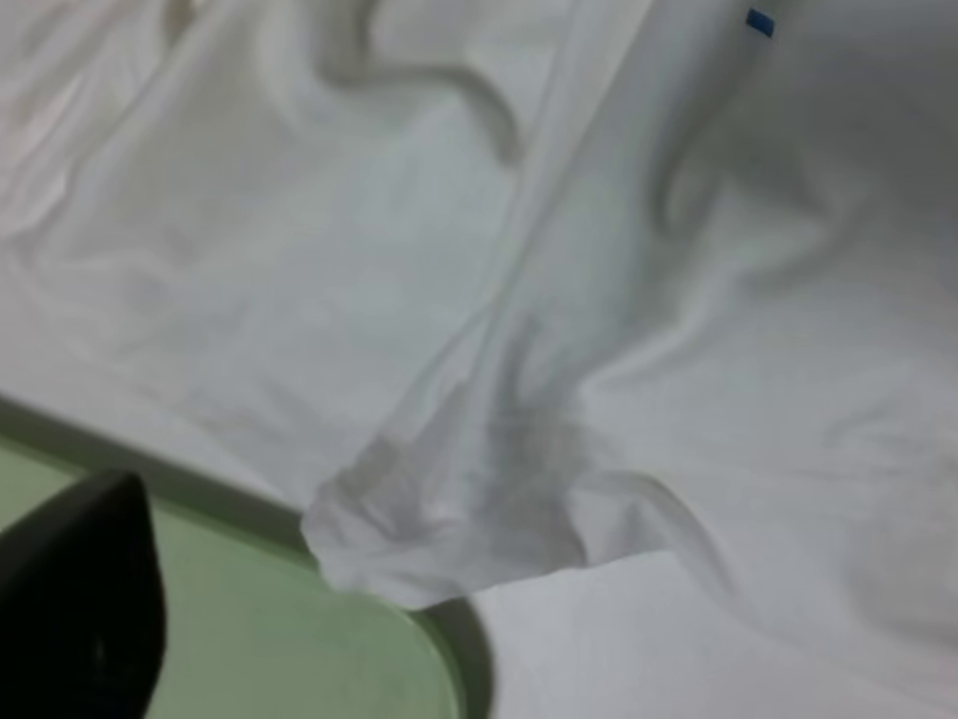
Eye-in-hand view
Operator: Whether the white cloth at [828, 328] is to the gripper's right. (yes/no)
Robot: Yes.
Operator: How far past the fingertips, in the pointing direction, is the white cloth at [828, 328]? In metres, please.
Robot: Along the tool axis, the white cloth at [828, 328] sits beyond the tool tip by 0.142 metres.
